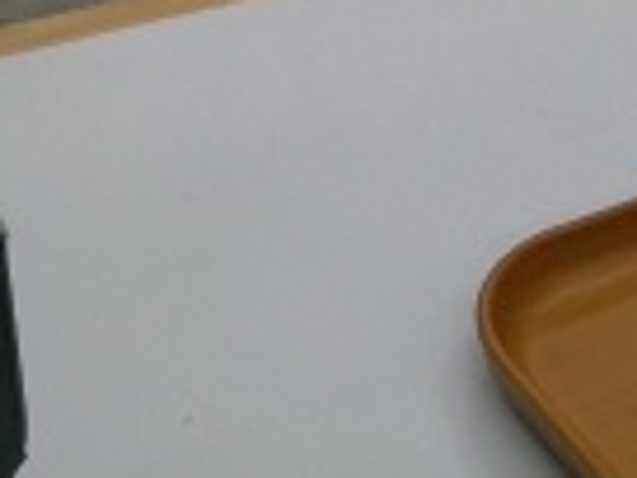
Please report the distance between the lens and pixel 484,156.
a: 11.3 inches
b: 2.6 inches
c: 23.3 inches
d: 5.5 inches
a
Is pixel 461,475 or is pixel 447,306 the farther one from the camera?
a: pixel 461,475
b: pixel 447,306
b
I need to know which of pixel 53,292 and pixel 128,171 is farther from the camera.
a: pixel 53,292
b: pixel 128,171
b
